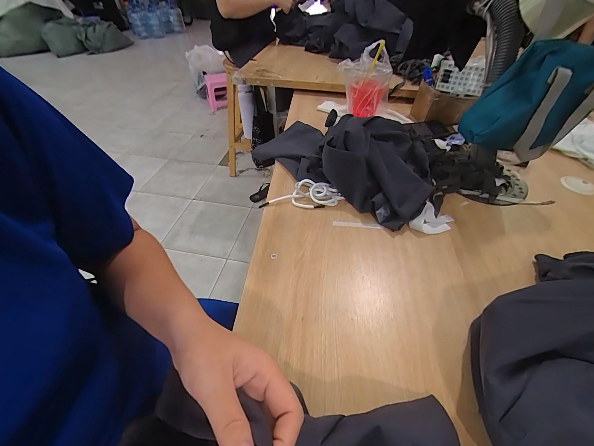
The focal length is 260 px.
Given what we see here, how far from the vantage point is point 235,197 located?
175.0 cm

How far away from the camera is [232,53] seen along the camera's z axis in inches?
52.50

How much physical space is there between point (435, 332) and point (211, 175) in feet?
5.804

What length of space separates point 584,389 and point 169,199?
1.916 metres

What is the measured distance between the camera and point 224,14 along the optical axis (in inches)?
44.62

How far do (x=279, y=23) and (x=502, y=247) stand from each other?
4.782 feet

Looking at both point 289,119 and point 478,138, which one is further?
point 289,119

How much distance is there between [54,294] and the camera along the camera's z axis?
196 mm

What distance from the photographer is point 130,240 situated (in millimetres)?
312

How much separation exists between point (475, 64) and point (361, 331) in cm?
75.1

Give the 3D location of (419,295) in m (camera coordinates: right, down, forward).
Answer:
(0.194, 0.115, 0.416)

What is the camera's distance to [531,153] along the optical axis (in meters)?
0.486

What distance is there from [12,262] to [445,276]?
1.683 ft

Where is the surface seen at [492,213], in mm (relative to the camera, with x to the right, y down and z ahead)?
(402, -19, 540)

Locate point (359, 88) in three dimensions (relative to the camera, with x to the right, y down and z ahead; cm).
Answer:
(17.8, -38.4, 75.2)

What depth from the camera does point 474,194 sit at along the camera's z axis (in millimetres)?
572

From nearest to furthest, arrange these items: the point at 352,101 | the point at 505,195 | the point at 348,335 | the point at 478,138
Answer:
1. the point at 348,335
2. the point at 478,138
3. the point at 505,195
4. the point at 352,101

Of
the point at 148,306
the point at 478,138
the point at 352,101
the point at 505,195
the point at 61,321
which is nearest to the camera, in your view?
the point at 61,321

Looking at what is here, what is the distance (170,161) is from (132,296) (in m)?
2.029

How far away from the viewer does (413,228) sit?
50.3 centimetres

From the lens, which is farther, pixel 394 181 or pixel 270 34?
pixel 270 34

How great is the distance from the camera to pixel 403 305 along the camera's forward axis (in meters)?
0.404

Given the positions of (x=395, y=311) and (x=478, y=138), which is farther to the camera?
(x=478, y=138)
